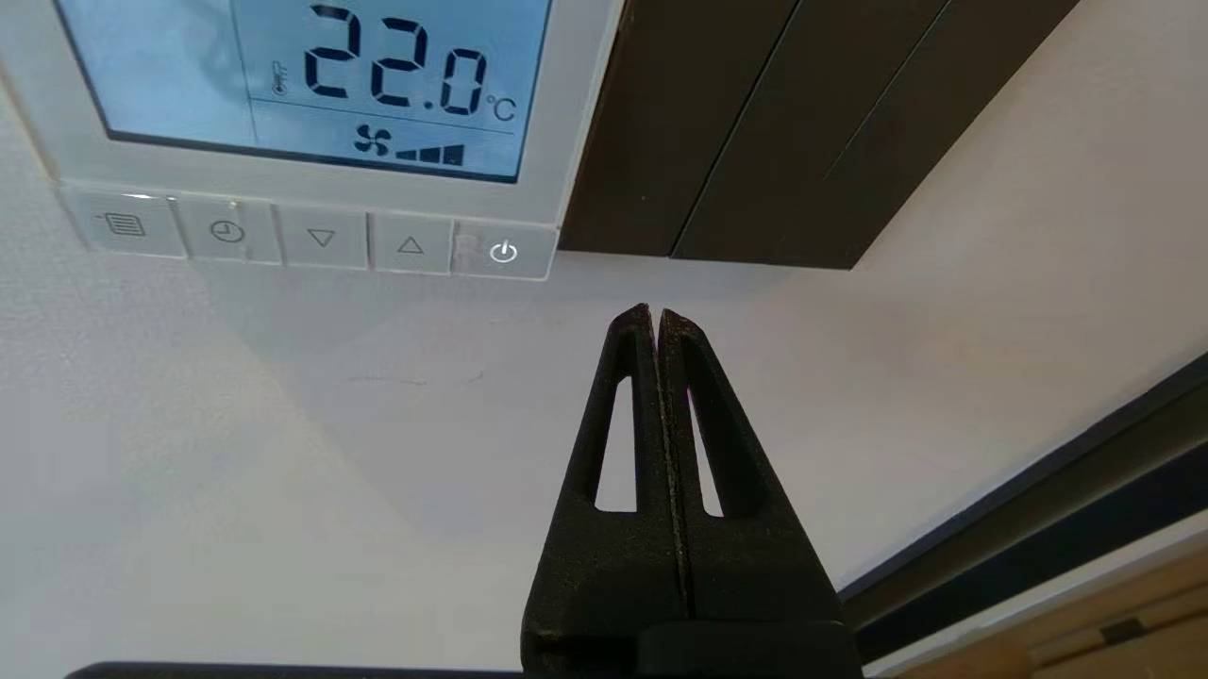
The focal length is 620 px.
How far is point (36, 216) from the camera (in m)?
0.120
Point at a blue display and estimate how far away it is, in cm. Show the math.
Position in the image: (366, 83)
Edges: (92, 91), (533, 91)
Size in the image = 533 - 92 = 441 px
Actual size ≈ 6.4 cm
Distance from the camera = focal length × actual size / size in the image = 620 × 6.4 / 441 = 9.0 cm
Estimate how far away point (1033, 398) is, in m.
0.288
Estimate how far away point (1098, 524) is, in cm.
57.1
